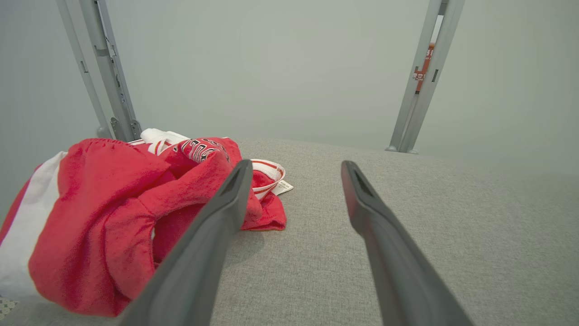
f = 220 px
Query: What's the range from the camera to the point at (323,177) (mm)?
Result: 347 mm
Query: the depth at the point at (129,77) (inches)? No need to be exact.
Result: 30 in
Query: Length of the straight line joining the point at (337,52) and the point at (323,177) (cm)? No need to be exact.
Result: 45 cm
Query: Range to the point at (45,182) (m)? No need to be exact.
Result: 0.18 m
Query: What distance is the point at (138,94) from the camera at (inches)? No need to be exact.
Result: 32 in
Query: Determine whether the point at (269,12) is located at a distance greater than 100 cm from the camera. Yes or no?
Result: no
